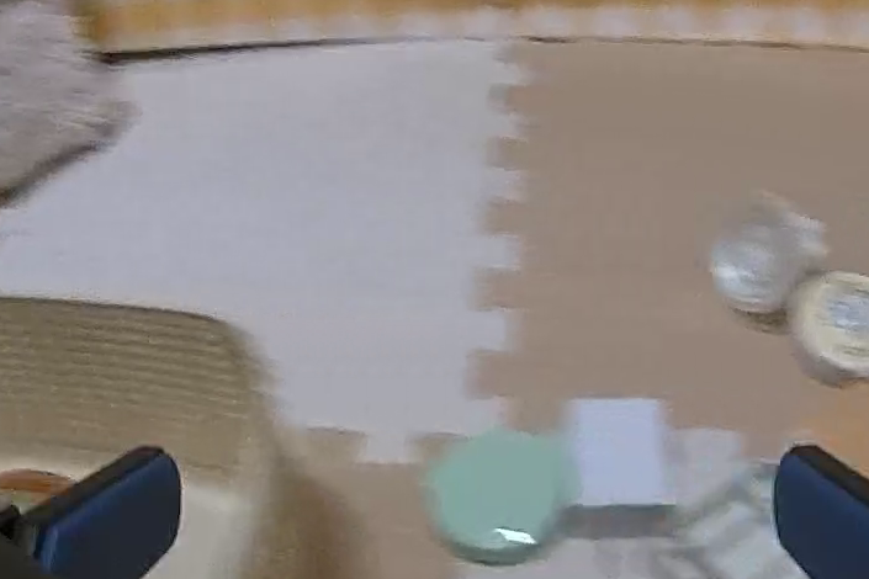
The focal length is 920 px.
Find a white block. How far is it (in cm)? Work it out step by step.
Position in the image: (619, 452)
Edges: (571, 455), (666, 452)
Apparent size = sqrt((666 - 571)^2 + (455 - 452)^2) = 95 px
Real size: about 3.3 cm
Distance = focal length * real size / apparent size = 920 * 3.3 / 95 = 32.0 cm
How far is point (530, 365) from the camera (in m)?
0.376
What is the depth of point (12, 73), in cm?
45.2
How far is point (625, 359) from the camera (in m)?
0.373
